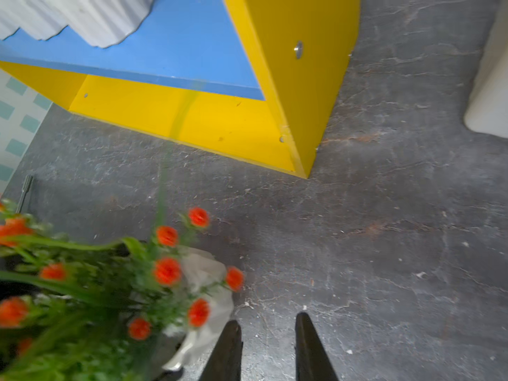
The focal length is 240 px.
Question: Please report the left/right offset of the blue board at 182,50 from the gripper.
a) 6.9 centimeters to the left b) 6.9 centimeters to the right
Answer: a

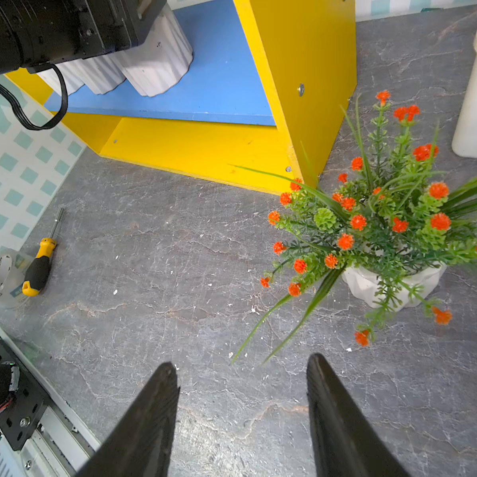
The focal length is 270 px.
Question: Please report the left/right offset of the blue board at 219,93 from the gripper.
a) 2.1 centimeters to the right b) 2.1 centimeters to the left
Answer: b

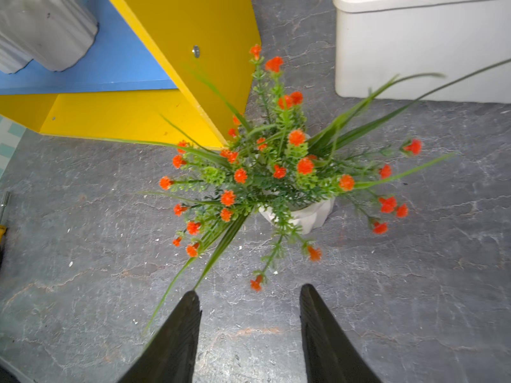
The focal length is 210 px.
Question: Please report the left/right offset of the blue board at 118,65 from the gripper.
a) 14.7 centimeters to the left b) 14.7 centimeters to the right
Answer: a

